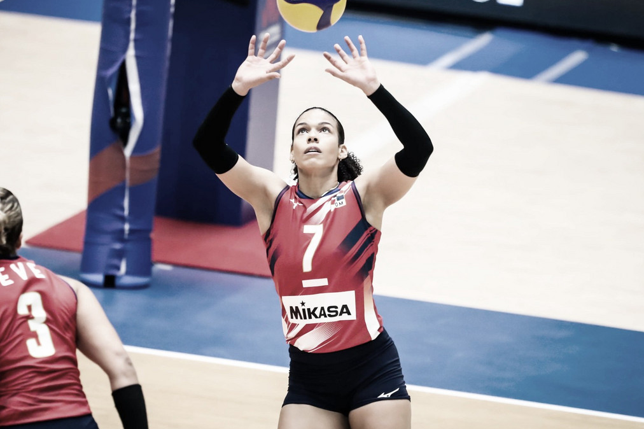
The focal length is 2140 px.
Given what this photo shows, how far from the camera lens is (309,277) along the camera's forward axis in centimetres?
863

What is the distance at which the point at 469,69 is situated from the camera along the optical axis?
29211 millimetres

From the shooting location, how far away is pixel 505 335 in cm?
1521

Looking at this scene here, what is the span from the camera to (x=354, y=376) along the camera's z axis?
28.2 feet

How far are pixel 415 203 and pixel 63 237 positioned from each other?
4.40m

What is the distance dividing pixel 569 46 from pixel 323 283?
23505 millimetres

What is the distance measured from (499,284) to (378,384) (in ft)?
28.0

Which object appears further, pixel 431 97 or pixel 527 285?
pixel 431 97

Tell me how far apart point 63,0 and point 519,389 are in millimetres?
20177

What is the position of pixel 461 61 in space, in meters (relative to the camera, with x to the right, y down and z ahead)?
(1.93, -2.12, 29.69)

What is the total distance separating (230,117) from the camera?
8723mm

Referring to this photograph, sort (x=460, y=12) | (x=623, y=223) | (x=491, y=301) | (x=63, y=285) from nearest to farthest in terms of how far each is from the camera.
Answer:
1. (x=63, y=285)
2. (x=491, y=301)
3. (x=623, y=223)
4. (x=460, y=12)

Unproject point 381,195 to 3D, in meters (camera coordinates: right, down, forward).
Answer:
(0.25, -0.08, 8.83)

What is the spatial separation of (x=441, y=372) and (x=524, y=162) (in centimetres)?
917

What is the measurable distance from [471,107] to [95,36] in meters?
6.34

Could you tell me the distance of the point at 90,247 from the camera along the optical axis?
51.2 feet

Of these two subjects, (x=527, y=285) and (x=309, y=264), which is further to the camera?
(x=527, y=285)

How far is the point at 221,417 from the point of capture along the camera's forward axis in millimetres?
12164

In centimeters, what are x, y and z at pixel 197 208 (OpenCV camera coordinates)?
(-107, -5, 1842)

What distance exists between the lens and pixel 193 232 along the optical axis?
59.2 feet

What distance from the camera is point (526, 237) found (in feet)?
62.4

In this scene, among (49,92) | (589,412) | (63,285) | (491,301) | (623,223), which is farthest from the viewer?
(49,92)

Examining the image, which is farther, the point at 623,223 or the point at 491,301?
the point at 623,223
